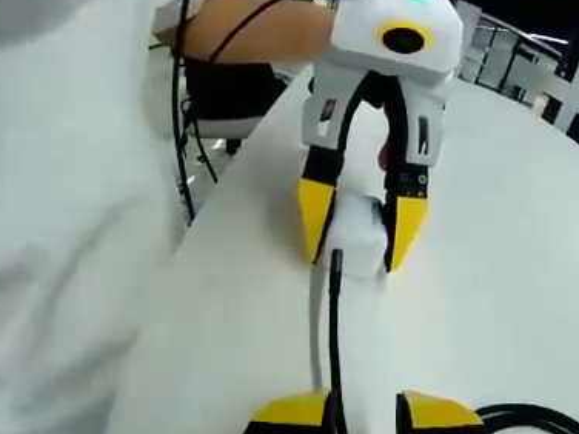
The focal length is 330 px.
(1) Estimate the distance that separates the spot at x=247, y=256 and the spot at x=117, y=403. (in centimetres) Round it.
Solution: It comes to 12 centimetres.
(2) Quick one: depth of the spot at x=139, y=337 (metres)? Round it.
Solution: About 0.15 metres.
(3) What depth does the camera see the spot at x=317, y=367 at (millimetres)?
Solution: About 148 millimetres from the camera.
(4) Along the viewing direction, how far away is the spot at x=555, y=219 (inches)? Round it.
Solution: Somewhere near 12 inches.
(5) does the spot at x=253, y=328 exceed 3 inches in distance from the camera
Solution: Yes.
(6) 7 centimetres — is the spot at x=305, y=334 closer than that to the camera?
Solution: No.
